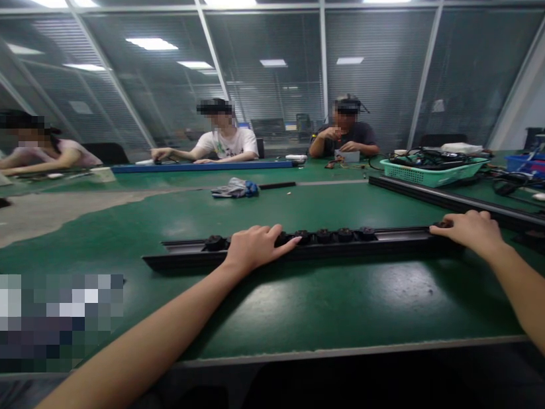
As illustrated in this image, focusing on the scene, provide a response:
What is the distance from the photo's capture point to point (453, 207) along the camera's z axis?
50.2 cm

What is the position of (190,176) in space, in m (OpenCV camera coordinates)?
(-0.483, -0.223, 1.506)

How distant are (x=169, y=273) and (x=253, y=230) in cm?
21.5

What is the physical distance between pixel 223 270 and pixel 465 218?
0.42m

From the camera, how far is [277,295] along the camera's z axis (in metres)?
0.33

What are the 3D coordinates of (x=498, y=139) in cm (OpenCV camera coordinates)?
(288.0, -115.5, 214.0)

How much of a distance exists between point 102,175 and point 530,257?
5.729 feet

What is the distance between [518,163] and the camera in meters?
0.73

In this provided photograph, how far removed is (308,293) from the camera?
32.1cm

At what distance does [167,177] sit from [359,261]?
4.722 feet

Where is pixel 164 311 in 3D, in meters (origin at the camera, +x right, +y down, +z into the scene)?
(-0.124, 0.169, 0.268)

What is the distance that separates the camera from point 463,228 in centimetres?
26.9

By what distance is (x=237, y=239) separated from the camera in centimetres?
38.6

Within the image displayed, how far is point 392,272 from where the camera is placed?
32.4cm

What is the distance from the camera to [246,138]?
6.031 feet

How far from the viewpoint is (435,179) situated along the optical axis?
2.191ft
